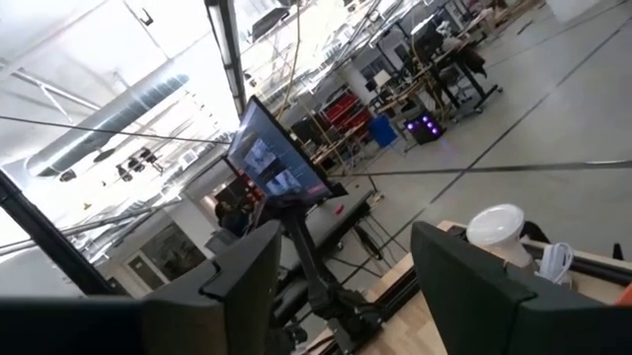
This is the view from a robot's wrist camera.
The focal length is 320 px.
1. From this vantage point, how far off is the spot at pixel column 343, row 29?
496 centimeters.
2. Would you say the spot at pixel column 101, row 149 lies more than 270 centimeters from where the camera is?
Yes.
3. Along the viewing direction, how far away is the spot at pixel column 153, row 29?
311 centimeters.
